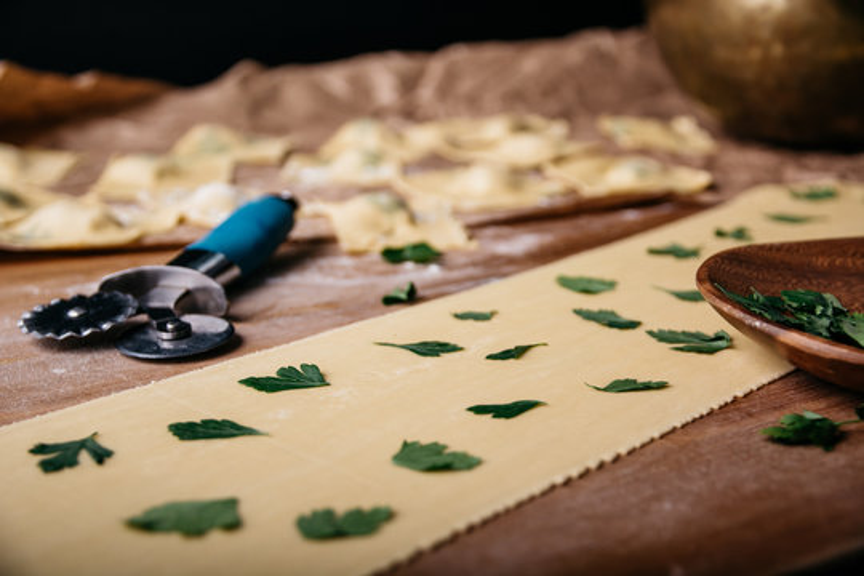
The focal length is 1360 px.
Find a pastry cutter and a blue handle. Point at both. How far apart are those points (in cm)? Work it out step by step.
Pastry cutter: at (175, 288), depth ≈ 54.9 cm
Blue handle: at (252, 232), depth ≈ 59.4 cm
Offset across the image ≈ 3.5 cm
Depth offset = 59.4 - 54.9 = 4.5 cm
Straight-line distance = sqrt(offset across the image^2 + depth offset^2) = sqrt(3.5^2 + 4.5^2) = 5.7 cm
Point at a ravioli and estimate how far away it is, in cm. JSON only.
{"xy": [626, 175], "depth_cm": 77.2}
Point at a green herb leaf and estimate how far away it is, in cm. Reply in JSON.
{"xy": [189, 517], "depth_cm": 41.3}
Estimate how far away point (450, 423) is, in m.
0.463
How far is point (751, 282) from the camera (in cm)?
50.1
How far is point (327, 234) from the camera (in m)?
0.681
